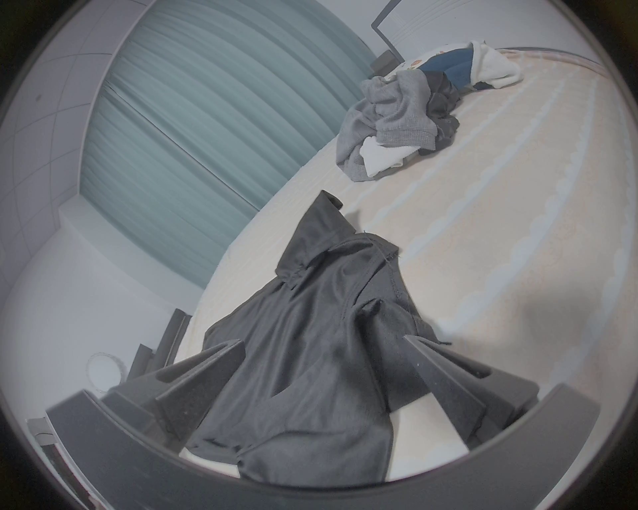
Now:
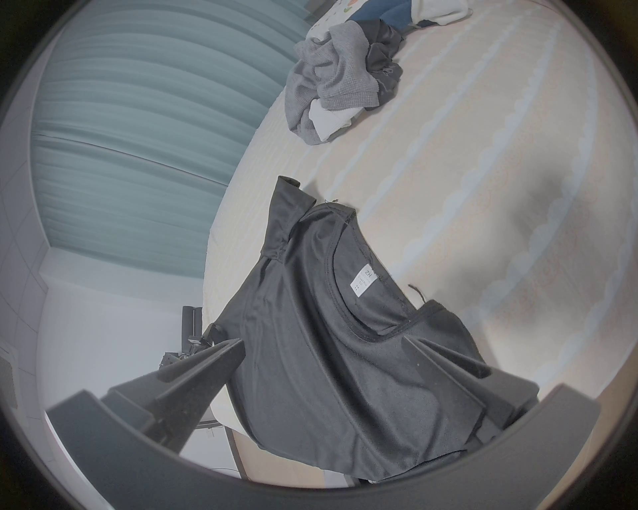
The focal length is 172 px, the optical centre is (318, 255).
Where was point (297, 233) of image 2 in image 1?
[320, 263]
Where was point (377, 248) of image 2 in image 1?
[421, 298]
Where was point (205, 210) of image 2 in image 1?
[231, 226]
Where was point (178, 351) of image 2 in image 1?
[154, 347]
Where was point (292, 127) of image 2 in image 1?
[339, 162]
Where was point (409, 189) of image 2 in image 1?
[468, 232]
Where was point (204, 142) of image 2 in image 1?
[252, 164]
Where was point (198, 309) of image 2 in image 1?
[188, 316]
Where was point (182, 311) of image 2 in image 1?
[173, 313]
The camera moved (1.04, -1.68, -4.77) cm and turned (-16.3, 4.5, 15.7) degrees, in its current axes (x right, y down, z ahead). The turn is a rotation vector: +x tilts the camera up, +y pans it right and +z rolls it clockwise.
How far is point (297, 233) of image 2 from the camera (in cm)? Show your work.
Same point in image 1: (320, 263)
Lens distortion: small
Corrected for the turn = (320, 263) rotated by (16.3, -4.5, -15.7) degrees = (302, 215)
Disparity in y = 215 - 233 = -18 px
Pixels from centre = 215 - 255 = -40 px
Depth = (focal length · move down - pixels from centre · move ahead) / disparity = (172 · (-1.68) - (-40) · (-4.77)) / (-18) = (-288.96 - 190.8) / (-18) = -479.76 / (-18) = 26.7 cm
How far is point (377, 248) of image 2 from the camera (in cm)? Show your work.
Same point in image 1: (421, 298)
Lens distortion: too large to triangulate
Estimated depth ≈ 17.9 cm
